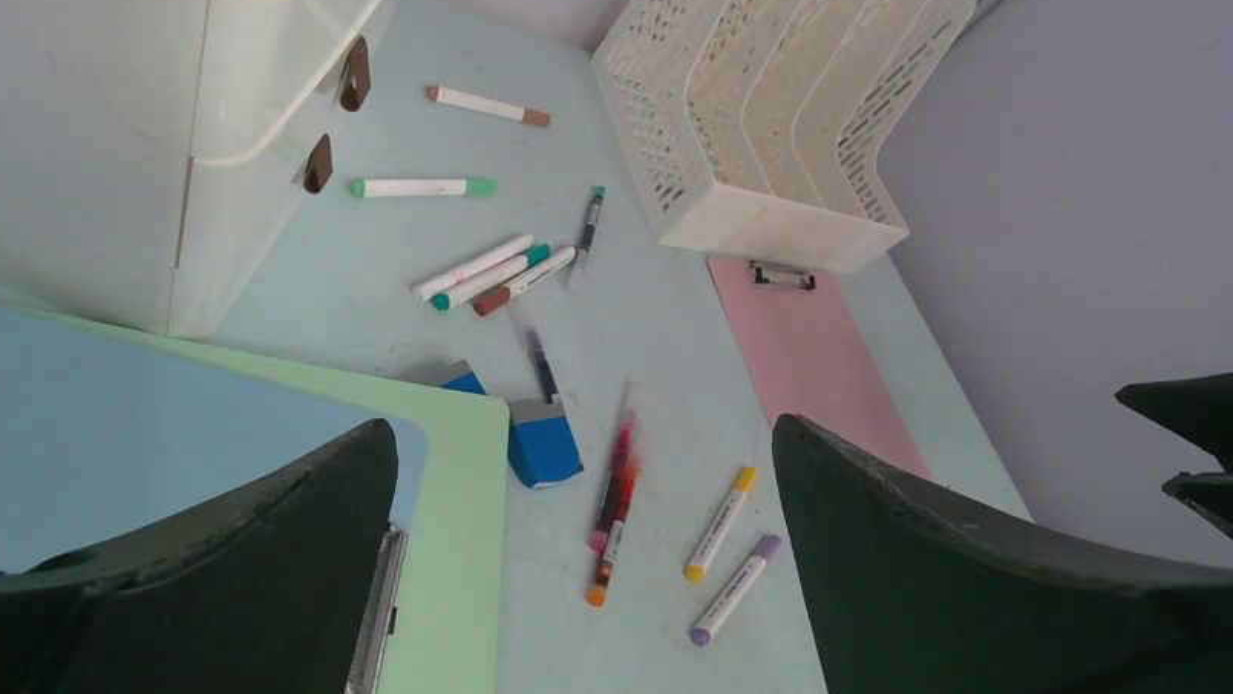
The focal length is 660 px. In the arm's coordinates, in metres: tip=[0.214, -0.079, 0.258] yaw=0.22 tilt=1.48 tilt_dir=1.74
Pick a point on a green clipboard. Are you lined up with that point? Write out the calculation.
Green clipboard: pixel (441, 657)
Going straight down, the gripper lands at: (325, 624)
Gap right in the picture ≈ 0.061 m
Gap up in the picture ≈ -0.013 m
Picture right, in the arm's axes = (cos(yaw), sin(yaw)) = (cos(0.22), sin(0.22)) = (0.976, 0.218)
Picture up, in the arm's axes = (-sin(yaw), cos(yaw)) = (-0.218, 0.976)
Move = gap right × picture right + gap up × picture up = 0.061 × (0.976, 0.218) + (-0.013) × (-0.218, 0.976) = (0.062, 0.001) m
Goal = tip + move = (0.214, -0.079) + (0.062, 0.001) = (0.276, -0.078) m
Length of the move = √(0.062² + 0.001²) = 0.062 m
Lined up (within 0.02 m)? 0.062 ≥ 0.02, so no
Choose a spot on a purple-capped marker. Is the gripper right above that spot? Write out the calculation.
Purple-capped marker: pixel (734, 590)
Going straight down, the gripper lands at: (325, 624)
Gap right in the picture ≈ 0.277 m
Gap up in the picture ≈ 0.048 m
Picture right, in the arm's axes = (cos(yaw), sin(yaw)) = (cos(0.22), sin(0.22)) = (0.976, 0.218)
Picture up, in the arm's axes = (-sin(yaw), cos(yaw)) = (-0.218, 0.976)
Move = gap right × picture right + gap up × picture up = 0.277 × (0.976, 0.218) + 0.048 × (-0.218, 0.976) = (0.260, 0.107) m
Goal = tip + move = (0.214, -0.079) + (0.260, 0.107) = (0.474, 0.028) m
Length of the move = √(0.260² + 0.107²) = 0.281 m
Lined up (within 0.02 m)? 0.281 ≥ 0.02, so no
